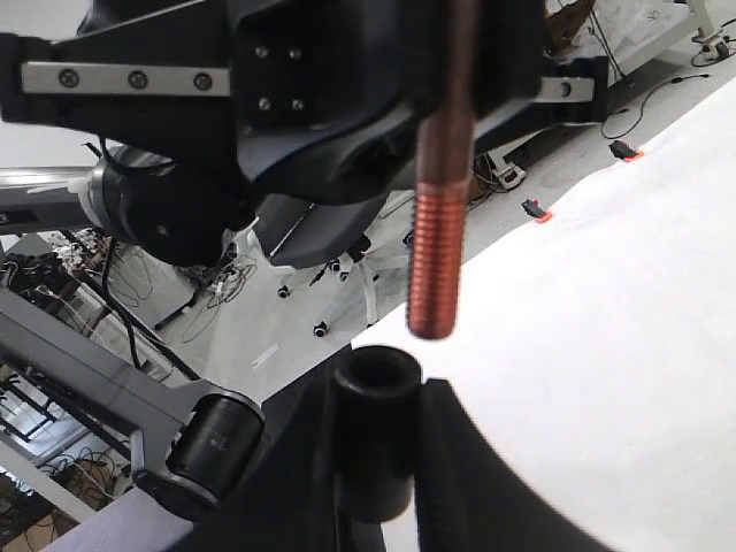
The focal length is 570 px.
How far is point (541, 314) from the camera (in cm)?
59.2
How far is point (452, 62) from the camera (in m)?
0.105
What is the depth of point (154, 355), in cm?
311.4
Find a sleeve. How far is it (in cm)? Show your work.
Location: (375, 431)
Edges: (375, 523), (378, 345)
Span in pixels = √((378 - 375)² + (523 - 345)²) = 178 px
Real span ≈ 3.5 cm
Distance = focal length · real span / span in pixels = 570 · 3.5 / 178 = 11.2 cm
